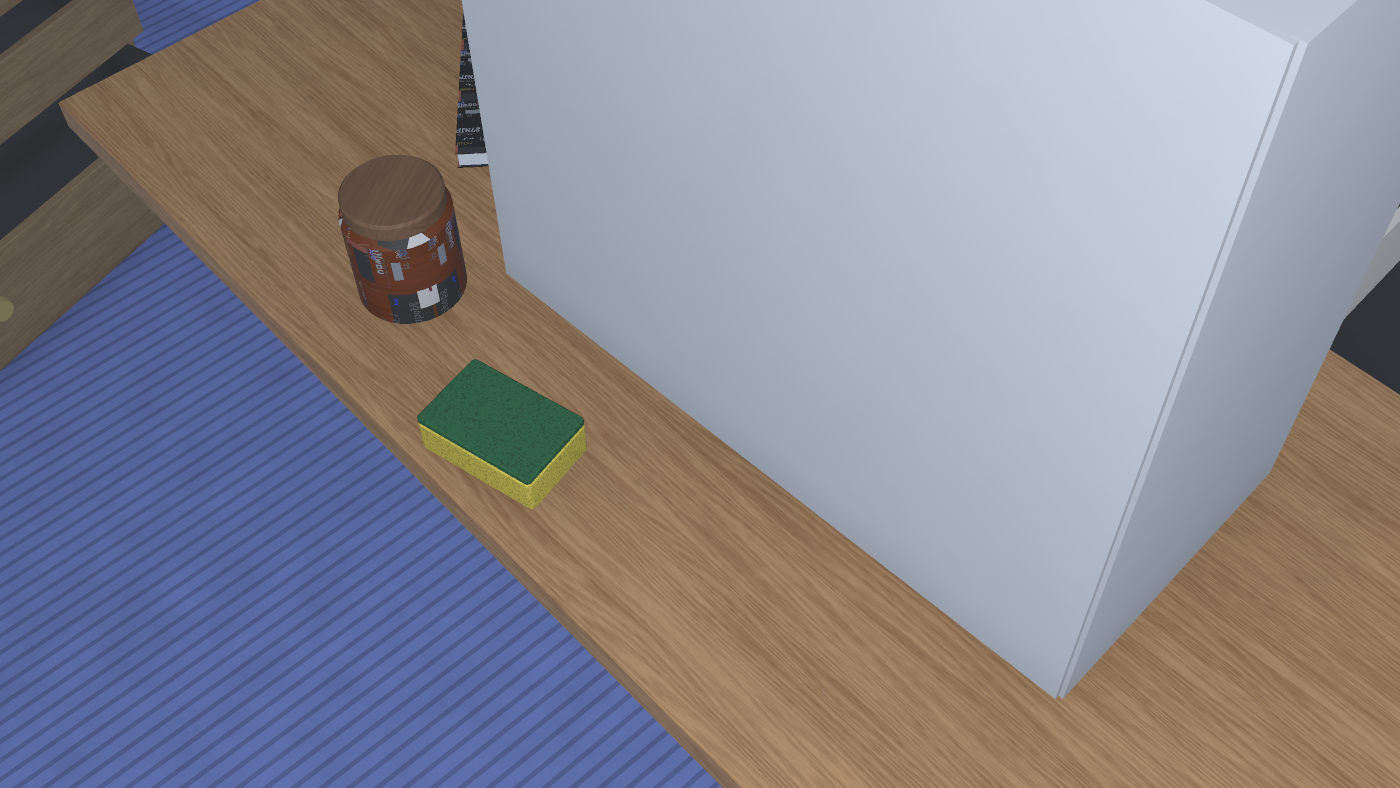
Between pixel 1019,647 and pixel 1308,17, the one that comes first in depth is pixel 1308,17.
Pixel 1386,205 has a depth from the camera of 822 millimeters.
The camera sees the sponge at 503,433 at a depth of 1032 millimeters.
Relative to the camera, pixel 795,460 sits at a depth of 1009 millimeters.
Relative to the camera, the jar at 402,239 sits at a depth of 1071 millimeters.
